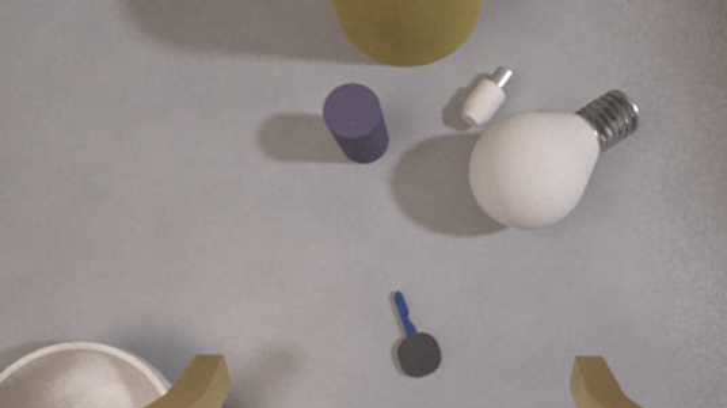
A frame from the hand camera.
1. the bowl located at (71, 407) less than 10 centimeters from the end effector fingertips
No
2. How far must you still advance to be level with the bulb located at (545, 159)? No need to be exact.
10 centimeters along the approach axis.
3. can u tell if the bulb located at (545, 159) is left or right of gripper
Right, as far as I can tell.
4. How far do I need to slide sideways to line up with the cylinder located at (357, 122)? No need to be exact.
Looks like 3 centimeters left.
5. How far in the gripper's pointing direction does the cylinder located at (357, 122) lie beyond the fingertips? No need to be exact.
13 centimeters forward.
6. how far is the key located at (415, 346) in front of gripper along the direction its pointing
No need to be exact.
Around 9 centimeters forward.
